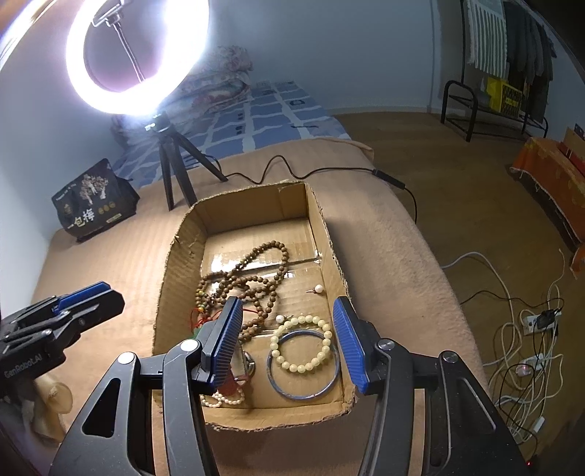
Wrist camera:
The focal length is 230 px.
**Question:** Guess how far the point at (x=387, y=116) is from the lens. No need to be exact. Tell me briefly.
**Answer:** Roughly 136 cm.

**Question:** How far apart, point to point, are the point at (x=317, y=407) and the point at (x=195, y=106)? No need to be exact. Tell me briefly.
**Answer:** approx 116 cm

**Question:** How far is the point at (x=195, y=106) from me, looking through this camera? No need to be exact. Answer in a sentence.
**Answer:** The depth is 86 cm.

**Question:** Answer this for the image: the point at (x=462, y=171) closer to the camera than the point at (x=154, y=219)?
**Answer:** nope

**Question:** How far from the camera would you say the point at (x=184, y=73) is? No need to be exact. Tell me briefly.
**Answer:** Somewhere near 20 cm.

